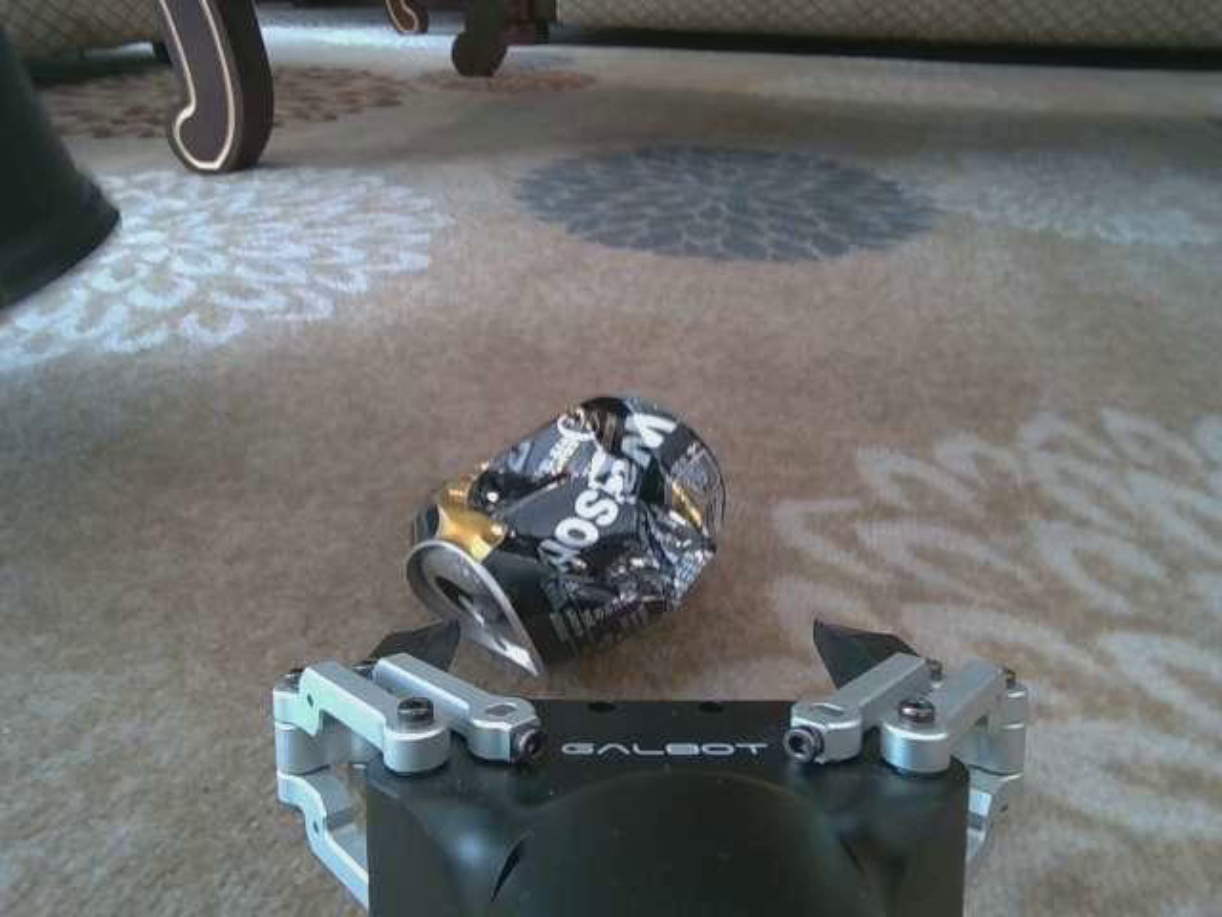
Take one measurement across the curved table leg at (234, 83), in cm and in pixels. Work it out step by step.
Physical span ~ 7.9 cm
Edges: (180, 87), (270, 81)
Span in pixels = sqrt((270 - 180)**2 + (87 - 81)**2) = 90 px
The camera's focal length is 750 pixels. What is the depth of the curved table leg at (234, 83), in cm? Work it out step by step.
Distance = focal length * physical span / span in pixels = 750 * 7.9 / 90 = 65.8 cm
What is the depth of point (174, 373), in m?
0.385
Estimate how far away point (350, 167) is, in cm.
74.2
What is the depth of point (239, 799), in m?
0.195
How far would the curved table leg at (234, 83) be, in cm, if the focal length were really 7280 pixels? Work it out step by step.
Distance = focal length * physical span / span in pixels = 7280 * 7.9 / 90 = 639.0 cm
